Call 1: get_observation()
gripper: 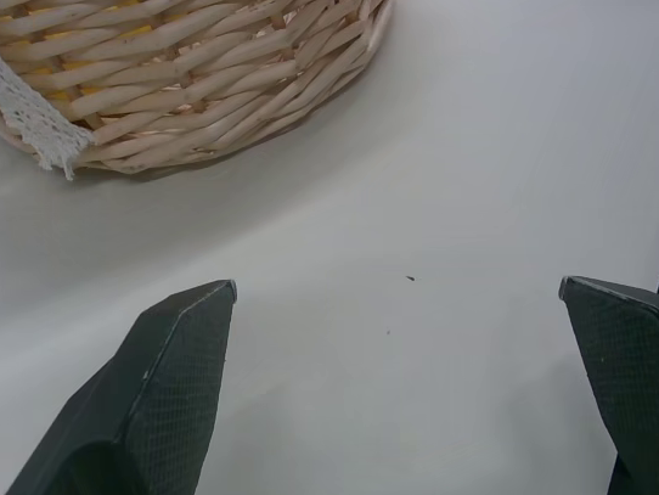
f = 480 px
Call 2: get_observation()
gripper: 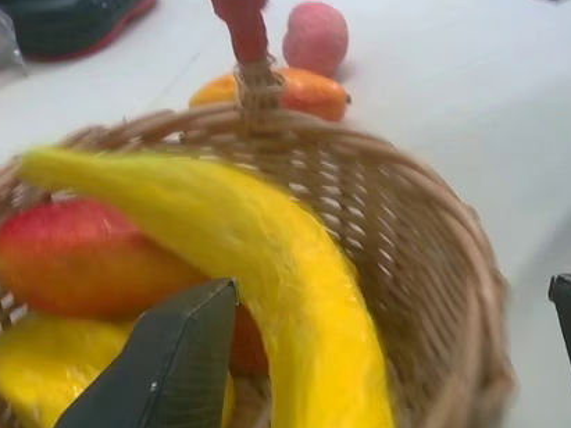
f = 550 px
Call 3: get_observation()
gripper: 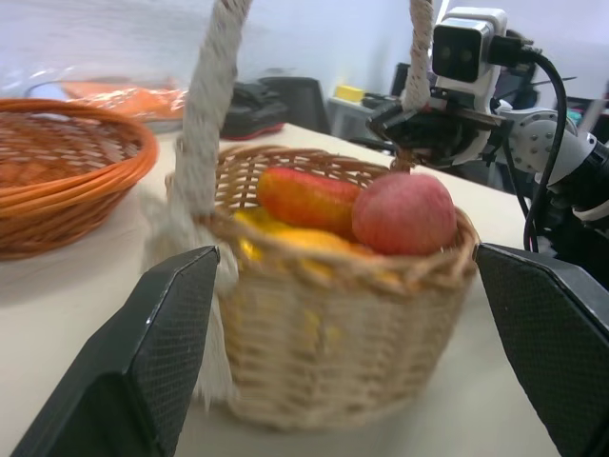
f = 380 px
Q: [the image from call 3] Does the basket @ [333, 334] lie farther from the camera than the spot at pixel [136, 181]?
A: no
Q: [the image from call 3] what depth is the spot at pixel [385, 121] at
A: approximately 11.3 inches
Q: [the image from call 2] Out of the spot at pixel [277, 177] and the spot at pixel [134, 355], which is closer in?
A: the spot at pixel [134, 355]
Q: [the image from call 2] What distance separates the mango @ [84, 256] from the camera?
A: approximately 7.5 inches
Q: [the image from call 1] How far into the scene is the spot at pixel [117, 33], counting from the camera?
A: approximately 5.6 inches
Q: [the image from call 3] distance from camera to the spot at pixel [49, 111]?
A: approximately 17.0 inches
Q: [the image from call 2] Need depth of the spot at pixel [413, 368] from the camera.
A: approximately 8.5 inches
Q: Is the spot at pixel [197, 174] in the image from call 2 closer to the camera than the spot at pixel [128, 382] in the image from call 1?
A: no
